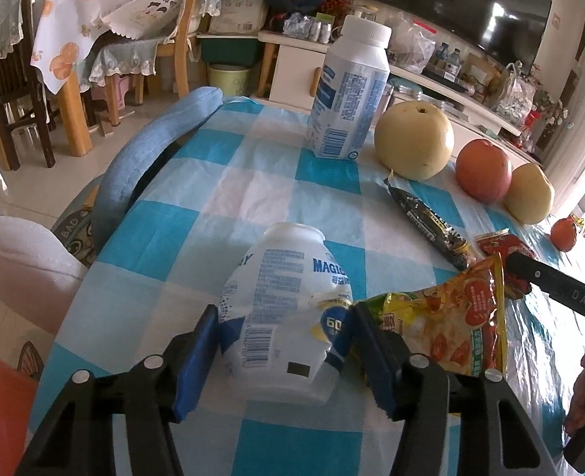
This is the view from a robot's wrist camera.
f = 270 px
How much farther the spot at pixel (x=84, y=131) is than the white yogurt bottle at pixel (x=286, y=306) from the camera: 71.6 centimeters.
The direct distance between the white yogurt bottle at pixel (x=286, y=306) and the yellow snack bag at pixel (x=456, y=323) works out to 8.3 centimeters.
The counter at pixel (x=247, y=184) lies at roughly 19.4 centimeters from the camera.
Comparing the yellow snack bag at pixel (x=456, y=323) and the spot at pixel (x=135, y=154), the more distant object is the spot at pixel (x=135, y=154).
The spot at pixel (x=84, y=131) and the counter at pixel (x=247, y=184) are 114.0 centimeters apart.
